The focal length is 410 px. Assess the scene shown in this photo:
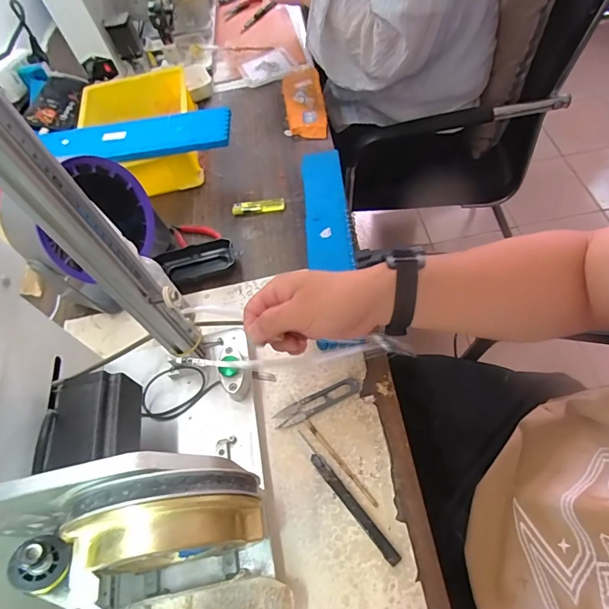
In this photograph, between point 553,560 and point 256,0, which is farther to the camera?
point 256,0

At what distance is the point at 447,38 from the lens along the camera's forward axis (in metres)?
0.70

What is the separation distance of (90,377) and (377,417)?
282 millimetres

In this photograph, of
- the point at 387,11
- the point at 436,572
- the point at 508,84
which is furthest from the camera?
the point at 508,84

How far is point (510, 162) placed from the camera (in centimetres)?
94.9

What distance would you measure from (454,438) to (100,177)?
0.53m

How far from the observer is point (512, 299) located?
0.38 meters

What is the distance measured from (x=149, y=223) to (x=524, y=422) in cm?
53.1

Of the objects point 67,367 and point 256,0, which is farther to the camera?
point 256,0

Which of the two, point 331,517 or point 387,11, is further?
point 387,11

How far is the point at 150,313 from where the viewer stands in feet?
1.28

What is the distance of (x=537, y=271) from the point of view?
37.2cm

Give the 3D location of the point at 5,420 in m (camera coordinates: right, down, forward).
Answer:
(-0.250, 0.099, 0.361)

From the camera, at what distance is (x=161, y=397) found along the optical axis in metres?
0.47

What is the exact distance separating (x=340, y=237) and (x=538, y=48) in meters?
0.62

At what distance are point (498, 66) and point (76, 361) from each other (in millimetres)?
927

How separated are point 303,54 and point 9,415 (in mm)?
784

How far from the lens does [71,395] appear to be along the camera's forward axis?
36.8 cm

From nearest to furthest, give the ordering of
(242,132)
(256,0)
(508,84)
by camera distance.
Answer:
1. (242,132)
2. (508,84)
3. (256,0)

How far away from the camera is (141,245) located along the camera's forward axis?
1.847 feet

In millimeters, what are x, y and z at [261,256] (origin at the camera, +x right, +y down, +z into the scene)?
(-59, -67, 593)

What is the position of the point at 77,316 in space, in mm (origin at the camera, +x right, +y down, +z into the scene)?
(-313, 20, 597)

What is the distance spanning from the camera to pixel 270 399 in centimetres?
47.2
